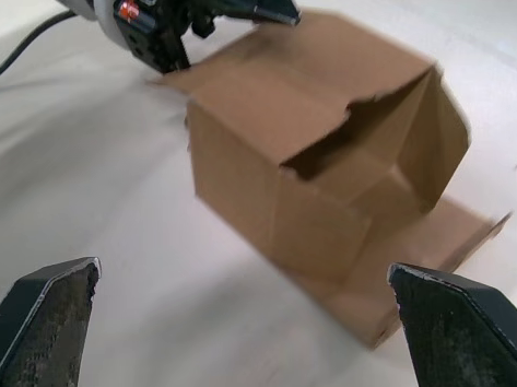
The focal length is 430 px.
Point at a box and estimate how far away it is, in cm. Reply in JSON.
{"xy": [348, 183], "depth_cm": 23.6}
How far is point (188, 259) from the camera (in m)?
0.224
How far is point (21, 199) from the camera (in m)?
0.254
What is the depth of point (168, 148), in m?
0.267
